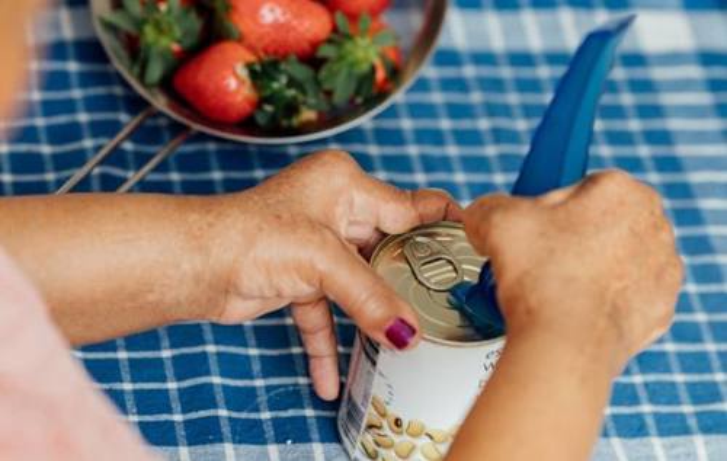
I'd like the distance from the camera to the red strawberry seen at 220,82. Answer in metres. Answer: 1.133 metres.
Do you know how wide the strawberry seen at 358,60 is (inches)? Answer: 1.7 inches.
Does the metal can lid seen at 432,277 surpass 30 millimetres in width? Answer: Yep.
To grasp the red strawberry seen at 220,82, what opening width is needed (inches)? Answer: 1.8 inches.
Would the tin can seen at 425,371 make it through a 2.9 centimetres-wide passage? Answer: Nope.
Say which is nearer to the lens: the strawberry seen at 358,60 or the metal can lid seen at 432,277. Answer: The metal can lid.
